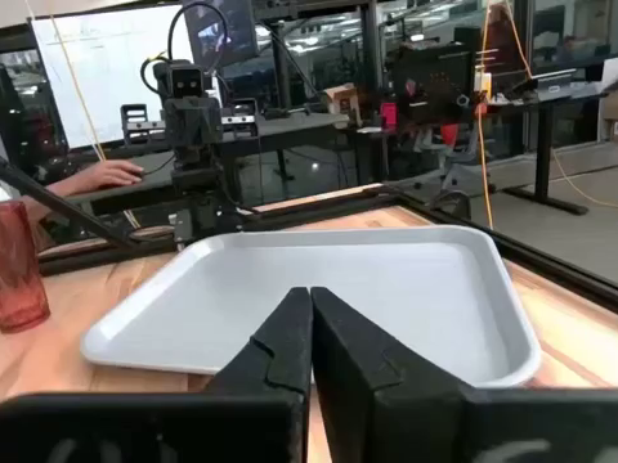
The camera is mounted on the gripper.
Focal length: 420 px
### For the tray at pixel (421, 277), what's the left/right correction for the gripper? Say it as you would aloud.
Right by one hundred seventy-seven millimetres

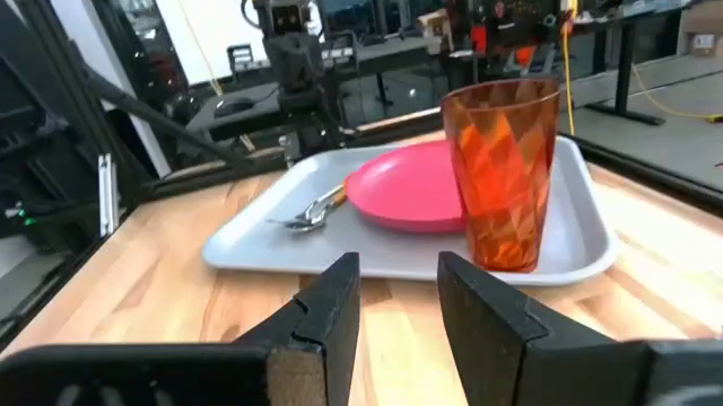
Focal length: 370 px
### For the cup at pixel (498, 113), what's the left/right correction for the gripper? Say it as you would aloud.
Right by eighty-two millimetres

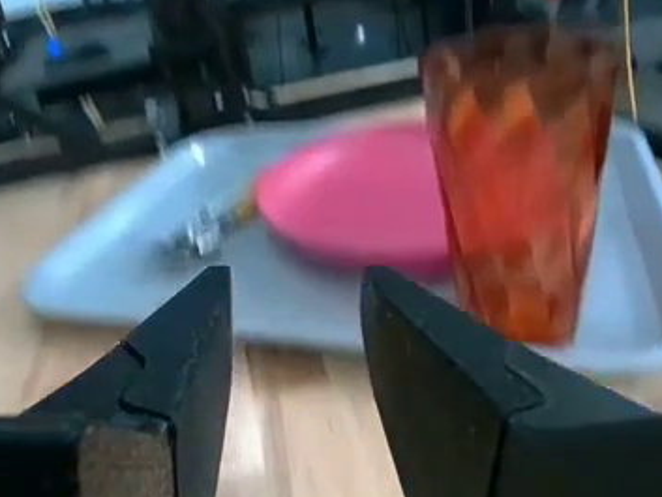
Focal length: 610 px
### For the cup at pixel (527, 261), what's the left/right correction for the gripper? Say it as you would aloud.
Right by one hundred thirty-three millimetres

